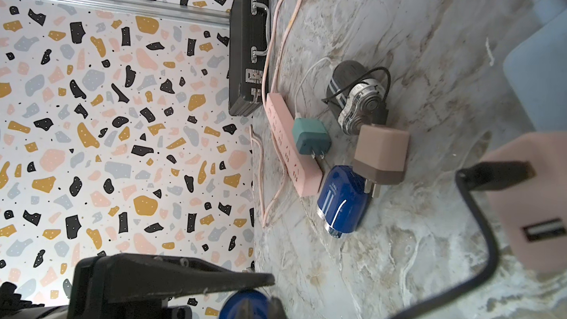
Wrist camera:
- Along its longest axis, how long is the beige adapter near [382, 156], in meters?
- around 0.063 m
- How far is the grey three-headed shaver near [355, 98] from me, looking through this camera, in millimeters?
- The depth is 251 mm.
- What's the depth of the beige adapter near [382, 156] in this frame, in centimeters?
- About 22.4 cm from the camera.
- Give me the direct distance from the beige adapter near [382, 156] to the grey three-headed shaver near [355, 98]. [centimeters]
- Roughly 5.9 cm in a straight line.
